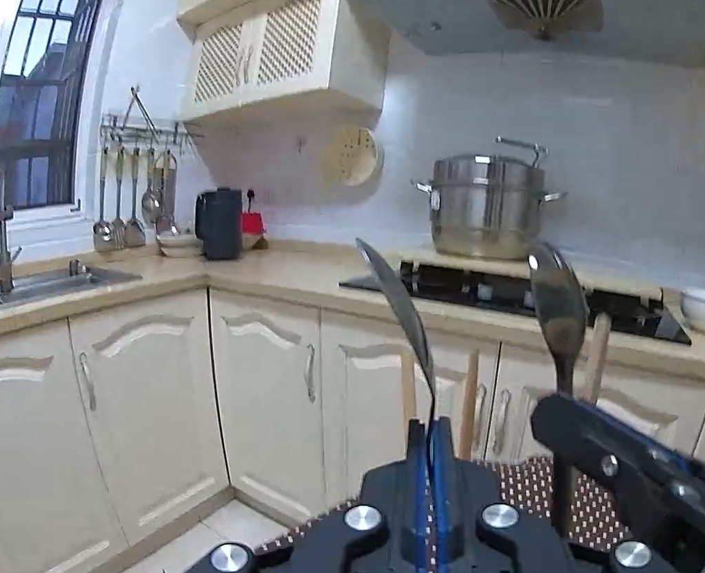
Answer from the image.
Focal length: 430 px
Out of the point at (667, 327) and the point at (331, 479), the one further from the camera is the point at (331, 479).
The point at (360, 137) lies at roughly 146.8 cm from the camera.
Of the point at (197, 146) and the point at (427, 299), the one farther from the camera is the point at (197, 146).
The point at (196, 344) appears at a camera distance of 114.9 cm.
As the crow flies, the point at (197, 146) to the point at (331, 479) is 140.2 cm.
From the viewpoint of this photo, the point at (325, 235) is 163.1 cm away.
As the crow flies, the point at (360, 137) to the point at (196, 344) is 88.4 cm.
